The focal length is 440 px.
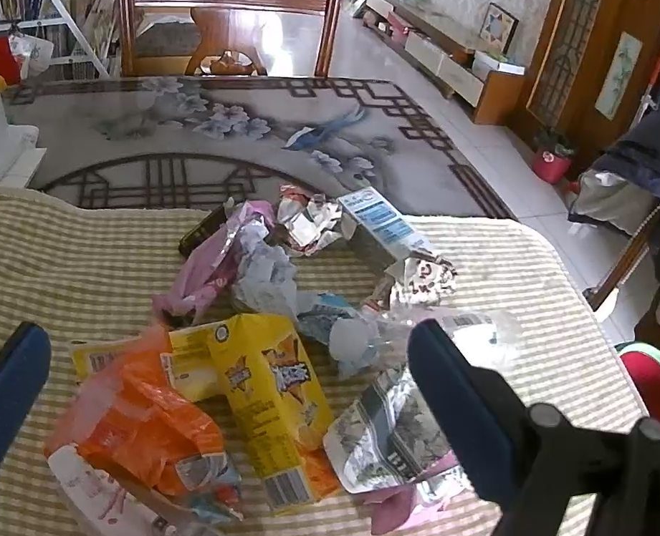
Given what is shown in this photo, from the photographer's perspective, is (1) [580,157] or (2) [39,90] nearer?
(2) [39,90]

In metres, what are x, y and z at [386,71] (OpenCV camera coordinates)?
(0.454, -1.374, 2.930)

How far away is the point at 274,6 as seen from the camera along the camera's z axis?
0.68 metres

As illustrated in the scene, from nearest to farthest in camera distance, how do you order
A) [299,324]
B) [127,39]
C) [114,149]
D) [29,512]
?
1. [29,512]
2. [299,324]
3. [114,149]
4. [127,39]

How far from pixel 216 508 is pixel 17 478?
0.14 meters

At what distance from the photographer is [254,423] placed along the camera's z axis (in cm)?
25.9

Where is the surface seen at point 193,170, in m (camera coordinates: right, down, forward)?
(-0.162, -0.116, 0.501)

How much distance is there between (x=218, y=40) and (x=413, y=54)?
2.76m

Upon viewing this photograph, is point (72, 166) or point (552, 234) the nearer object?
point (72, 166)

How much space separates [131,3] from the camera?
22.88 inches

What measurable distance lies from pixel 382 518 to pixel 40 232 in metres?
0.39

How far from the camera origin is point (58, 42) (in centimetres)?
83.2

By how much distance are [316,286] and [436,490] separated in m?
0.23

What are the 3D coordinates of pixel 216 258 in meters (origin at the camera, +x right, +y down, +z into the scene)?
(-0.091, -0.007, 0.347)

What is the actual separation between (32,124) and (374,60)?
298.1cm

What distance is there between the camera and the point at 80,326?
0.32 m

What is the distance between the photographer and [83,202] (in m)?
0.42

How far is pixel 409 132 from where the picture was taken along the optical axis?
685mm

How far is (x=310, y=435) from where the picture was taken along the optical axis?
0.26m

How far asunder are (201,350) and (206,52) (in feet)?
2.04

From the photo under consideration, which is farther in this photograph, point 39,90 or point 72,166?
point 39,90

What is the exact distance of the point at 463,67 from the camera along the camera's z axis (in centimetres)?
260.6

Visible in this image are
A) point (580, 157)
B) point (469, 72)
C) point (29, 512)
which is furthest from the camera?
point (469, 72)
